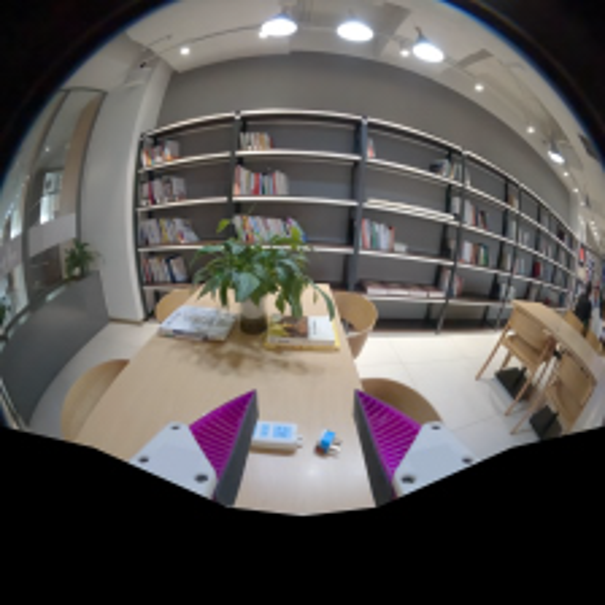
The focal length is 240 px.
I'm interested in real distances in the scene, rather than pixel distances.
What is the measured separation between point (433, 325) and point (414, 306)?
321mm

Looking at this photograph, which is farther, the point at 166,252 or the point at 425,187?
the point at 166,252

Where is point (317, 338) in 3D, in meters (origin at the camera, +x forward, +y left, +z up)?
(0.698, -0.043, -0.111)

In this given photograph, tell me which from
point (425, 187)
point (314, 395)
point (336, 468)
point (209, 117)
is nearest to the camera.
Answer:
point (336, 468)

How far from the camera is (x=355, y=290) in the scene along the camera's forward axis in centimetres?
218.1

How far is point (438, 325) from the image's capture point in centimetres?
225.2

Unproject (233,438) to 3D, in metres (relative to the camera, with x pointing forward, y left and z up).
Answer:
(0.097, 0.034, -0.067)

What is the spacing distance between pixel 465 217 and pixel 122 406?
2.792 meters

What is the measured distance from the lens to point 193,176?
76.61 inches

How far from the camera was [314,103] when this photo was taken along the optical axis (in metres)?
1.613

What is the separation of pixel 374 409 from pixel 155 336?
80.3cm

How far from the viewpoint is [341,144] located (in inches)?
73.19

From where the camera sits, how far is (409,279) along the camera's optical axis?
2.410m

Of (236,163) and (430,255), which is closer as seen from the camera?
(236,163)

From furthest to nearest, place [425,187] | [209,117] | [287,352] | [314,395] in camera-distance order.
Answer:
[425,187] > [209,117] > [287,352] > [314,395]

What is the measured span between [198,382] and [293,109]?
2085 millimetres

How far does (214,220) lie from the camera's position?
214.2 centimetres

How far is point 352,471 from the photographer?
340 mm

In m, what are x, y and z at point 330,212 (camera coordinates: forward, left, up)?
(2.146, -0.266, 0.859)

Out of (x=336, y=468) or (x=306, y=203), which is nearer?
(x=336, y=468)

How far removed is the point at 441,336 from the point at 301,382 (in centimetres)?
225.7

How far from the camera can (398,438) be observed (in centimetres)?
9.3

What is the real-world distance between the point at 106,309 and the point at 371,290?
297.5 centimetres
